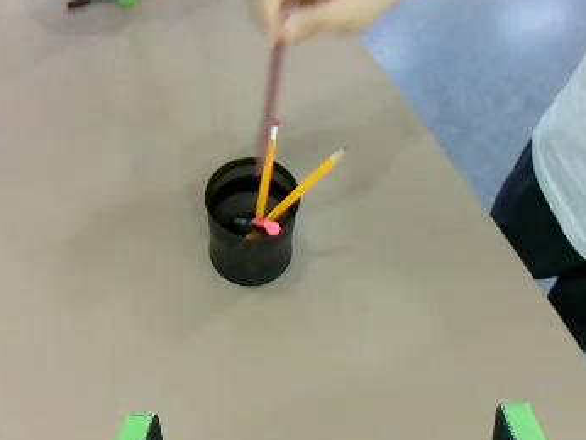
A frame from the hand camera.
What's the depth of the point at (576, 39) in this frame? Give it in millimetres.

2267

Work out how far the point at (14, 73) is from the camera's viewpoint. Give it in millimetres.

712

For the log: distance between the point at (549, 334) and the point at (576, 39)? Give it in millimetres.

2094

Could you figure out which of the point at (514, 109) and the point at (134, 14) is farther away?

point at (514, 109)

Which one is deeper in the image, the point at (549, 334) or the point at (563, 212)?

point at (563, 212)

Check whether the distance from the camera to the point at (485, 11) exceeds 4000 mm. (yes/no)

no

